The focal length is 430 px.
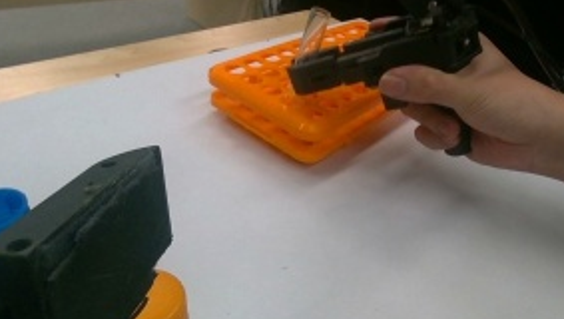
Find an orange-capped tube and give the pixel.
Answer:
[158, 314]

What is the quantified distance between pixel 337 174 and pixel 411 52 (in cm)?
12.6

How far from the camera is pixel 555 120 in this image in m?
0.267

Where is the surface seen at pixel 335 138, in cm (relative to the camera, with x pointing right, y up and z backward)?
(4.6, 1.8, -36.3)

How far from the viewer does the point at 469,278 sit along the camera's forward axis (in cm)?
28.6

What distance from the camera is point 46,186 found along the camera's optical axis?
0.324m

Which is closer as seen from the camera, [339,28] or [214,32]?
[339,28]

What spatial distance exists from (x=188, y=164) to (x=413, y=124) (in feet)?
0.757

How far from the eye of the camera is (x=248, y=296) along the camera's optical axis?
26.4 cm

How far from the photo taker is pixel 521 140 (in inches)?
11.09

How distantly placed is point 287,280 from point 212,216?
7.4 centimetres

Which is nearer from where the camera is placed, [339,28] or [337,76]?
[337,76]

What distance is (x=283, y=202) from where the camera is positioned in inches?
13.03

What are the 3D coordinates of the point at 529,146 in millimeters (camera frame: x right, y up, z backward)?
(173, 9, -284)

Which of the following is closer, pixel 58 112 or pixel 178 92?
pixel 58 112

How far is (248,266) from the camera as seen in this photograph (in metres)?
0.282

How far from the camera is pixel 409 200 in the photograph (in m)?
0.346

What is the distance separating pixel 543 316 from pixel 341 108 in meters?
0.210
